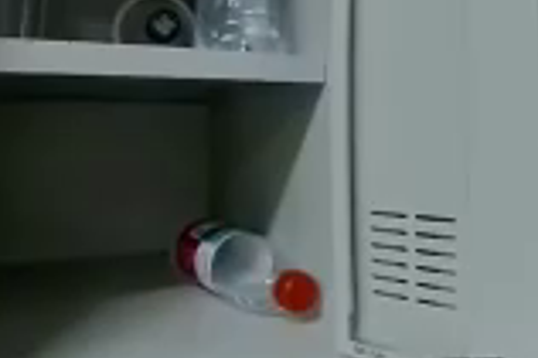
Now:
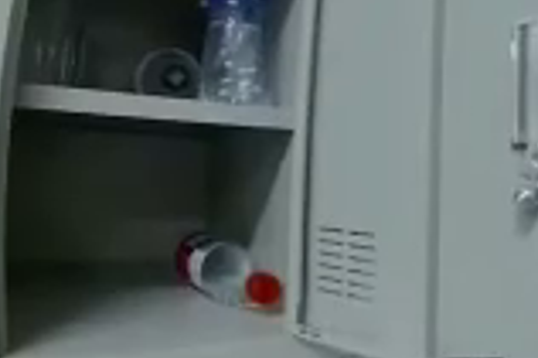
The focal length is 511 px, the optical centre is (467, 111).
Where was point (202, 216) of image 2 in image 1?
[205, 202]
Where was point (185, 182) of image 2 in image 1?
[180, 160]
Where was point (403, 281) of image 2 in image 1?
[505, 281]
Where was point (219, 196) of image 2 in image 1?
[227, 175]
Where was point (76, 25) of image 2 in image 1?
out of view
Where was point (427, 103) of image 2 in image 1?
[531, 33]
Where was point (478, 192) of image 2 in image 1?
out of view
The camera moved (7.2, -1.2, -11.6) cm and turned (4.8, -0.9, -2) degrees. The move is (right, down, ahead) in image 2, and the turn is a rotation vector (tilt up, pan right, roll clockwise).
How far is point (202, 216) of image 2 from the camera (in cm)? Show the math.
In image 1: (205, 202)
Lens distortion: too large to triangulate
Estimated depth: about 73.0 cm
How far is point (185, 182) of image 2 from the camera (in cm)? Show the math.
In image 1: (180, 160)
Lens distortion: too large to triangulate
Estimated depth: about 71.9 cm
